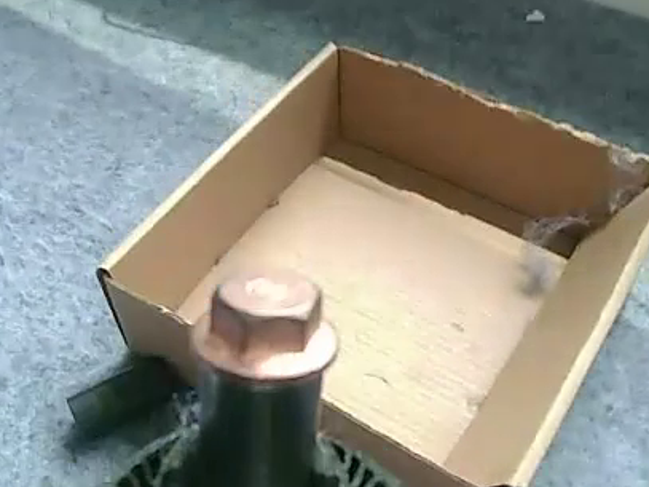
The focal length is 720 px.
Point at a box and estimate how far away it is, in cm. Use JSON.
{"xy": [381, 181], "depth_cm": 32.8}
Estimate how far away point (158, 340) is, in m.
0.252
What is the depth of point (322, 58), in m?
0.303
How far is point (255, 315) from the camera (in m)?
0.099
